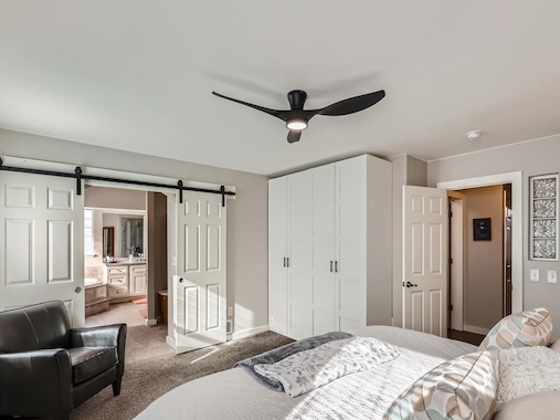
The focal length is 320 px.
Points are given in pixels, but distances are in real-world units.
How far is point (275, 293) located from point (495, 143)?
132 inches

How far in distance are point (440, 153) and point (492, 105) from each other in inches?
51.7

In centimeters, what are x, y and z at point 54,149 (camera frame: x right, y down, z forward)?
(-229, -60, 333)

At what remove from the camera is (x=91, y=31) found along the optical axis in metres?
1.68

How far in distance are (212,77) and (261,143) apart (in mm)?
1326

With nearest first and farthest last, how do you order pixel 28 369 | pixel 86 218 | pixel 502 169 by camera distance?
pixel 28 369 < pixel 502 169 < pixel 86 218

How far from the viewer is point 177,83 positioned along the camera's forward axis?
217cm

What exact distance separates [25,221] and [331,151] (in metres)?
3.19

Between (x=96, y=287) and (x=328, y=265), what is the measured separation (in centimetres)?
481

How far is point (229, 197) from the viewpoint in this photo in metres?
4.52

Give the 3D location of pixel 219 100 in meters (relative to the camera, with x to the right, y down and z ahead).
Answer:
(-0.44, -0.79, 2.40)

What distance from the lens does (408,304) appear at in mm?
3569

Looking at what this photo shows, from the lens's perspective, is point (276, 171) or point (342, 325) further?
point (276, 171)

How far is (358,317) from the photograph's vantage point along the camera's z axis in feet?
11.7

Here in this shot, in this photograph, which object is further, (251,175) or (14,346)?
(251,175)

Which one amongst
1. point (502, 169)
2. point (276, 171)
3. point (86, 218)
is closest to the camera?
point (502, 169)

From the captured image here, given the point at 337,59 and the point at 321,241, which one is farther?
the point at 321,241

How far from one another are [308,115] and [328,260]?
7.27ft

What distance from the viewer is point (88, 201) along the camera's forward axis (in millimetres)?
6692

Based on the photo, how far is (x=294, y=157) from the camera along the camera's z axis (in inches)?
155

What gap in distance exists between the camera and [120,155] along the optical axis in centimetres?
373

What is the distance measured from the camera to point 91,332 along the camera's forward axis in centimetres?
293

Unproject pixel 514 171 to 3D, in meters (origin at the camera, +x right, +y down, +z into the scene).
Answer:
(2.49, -0.40, 3.38)
